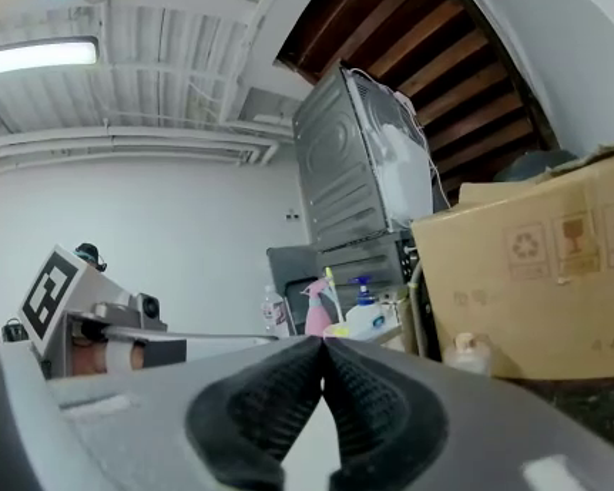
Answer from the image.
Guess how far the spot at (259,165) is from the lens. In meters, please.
2.689 meters
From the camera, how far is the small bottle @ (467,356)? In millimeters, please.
225 millimeters
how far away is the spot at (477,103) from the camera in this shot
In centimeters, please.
122.0 centimeters
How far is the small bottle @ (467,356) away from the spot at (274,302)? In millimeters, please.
596 millimeters
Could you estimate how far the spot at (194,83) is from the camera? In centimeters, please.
160.5 centimeters
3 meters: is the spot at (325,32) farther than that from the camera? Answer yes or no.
No
